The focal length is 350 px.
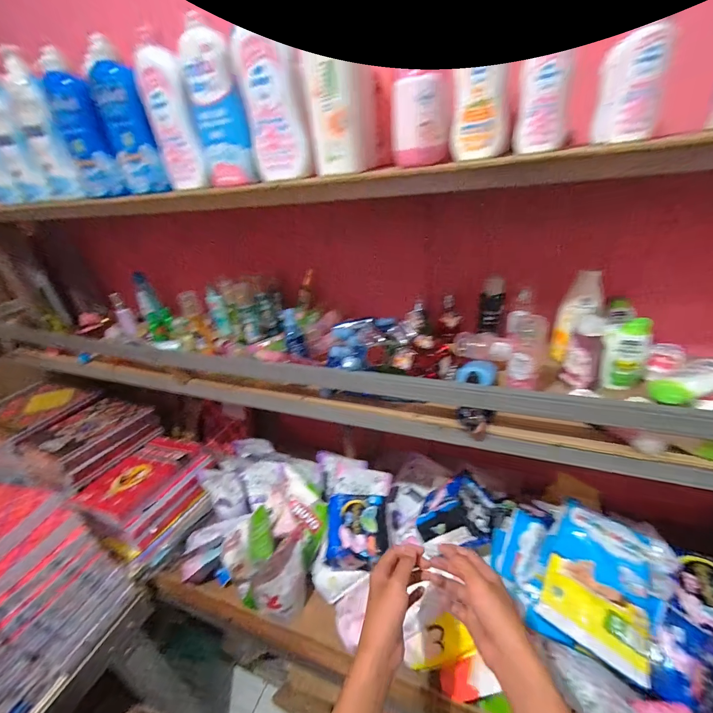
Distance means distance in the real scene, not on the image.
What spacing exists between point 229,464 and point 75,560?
1.078ft

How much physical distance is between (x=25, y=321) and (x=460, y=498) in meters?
1.324

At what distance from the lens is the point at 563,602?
0.500m

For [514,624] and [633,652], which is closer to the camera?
[514,624]

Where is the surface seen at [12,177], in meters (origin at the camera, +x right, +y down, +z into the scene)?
(-0.775, -0.404, 0.776)

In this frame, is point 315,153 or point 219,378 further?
point 219,378

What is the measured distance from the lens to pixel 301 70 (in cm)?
46.9

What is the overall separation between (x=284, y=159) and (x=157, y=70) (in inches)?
9.73

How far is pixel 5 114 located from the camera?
698 mm

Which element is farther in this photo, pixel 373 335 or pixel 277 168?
pixel 373 335

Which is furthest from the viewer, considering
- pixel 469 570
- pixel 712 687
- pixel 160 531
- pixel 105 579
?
pixel 160 531

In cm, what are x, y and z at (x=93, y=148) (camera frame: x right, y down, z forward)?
(-50.4, -39.8, 66.2)

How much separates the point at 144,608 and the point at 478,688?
70.6cm

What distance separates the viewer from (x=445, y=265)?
83.3cm

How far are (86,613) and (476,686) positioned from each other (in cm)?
72.9

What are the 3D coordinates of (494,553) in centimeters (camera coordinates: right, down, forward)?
(24.6, 35.1, 61.5)

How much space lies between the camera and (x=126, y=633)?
0.744m

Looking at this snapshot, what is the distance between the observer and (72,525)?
666 millimetres

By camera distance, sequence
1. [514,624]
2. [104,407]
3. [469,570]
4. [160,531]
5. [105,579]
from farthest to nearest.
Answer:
[104,407], [160,531], [105,579], [469,570], [514,624]

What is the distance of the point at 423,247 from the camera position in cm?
80.5

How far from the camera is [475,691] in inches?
21.34

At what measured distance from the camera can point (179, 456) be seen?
0.900 m

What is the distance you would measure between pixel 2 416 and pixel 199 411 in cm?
49.5
